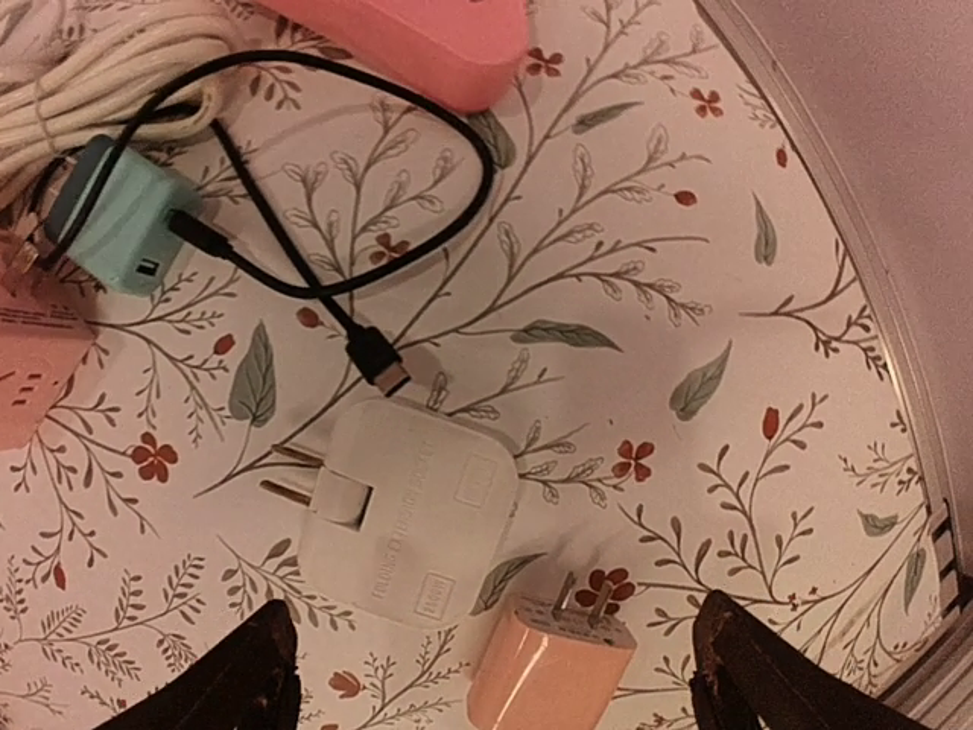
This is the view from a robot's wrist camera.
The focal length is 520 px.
To stop the pink plug at <46, 338> from being pushed sideways into the pink adapter at <458, 52>, which side of the pink plug at <46, 338> should a stopper go on, right or left, as the camera sees it? Answer: Right.
If a loop walks image rows from top to bottom, which of the pink adapter at <458, 52> or the pink plug at <46, 338> does it hit first? Answer: The pink adapter.
Which word wrongly describes where the pink plug at <46, 338> is relative to the pink adapter at <458, 52>, right or left? Answer: Right.
